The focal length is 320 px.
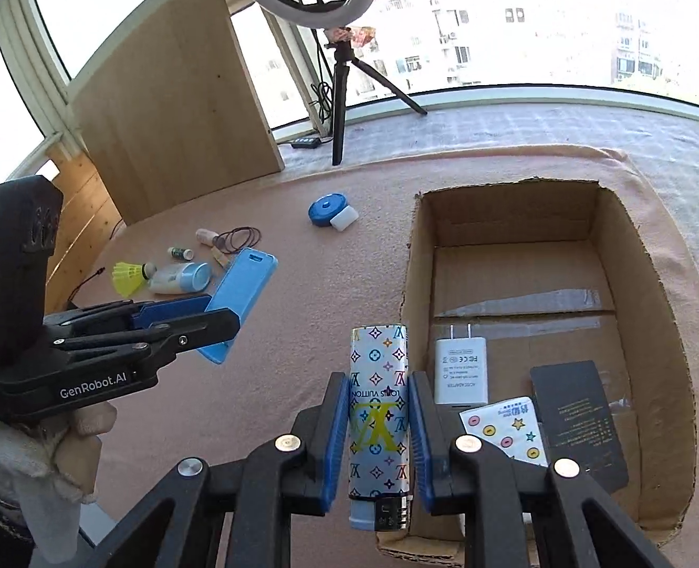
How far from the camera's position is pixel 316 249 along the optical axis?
0.360 metres

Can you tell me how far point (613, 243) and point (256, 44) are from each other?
2.125 feet

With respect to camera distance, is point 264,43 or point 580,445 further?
point 264,43

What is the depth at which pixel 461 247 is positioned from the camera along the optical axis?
28.3 centimetres

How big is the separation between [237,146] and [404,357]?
53.8 centimetres

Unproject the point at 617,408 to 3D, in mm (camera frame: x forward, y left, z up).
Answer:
(148, -177, -82)

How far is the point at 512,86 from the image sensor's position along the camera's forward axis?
46.1cm

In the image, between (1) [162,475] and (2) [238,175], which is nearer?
(1) [162,475]

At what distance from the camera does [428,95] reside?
20.53 inches

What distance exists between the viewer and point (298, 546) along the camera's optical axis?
0.565 feet

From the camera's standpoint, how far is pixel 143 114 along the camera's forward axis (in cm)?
50.4

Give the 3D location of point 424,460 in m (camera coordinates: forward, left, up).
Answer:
(0.071, -0.018, -0.044)

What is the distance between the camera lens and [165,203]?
0.655m

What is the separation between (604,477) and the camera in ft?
0.406

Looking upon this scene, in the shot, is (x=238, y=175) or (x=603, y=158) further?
(x=238, y=175)

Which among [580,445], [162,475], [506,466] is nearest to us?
[506,466]

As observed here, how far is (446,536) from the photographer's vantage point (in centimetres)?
14.7

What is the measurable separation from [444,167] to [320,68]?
12.35 inches

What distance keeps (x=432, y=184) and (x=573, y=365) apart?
0.263 metres

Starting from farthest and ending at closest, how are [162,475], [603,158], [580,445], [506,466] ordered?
[603,158], [162,475], [580,445], [506,466]

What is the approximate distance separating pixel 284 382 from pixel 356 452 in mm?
177

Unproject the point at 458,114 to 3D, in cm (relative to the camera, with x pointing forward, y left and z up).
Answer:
(47.8, -18.0, 29.3)

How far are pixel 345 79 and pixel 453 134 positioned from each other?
18.4 cm
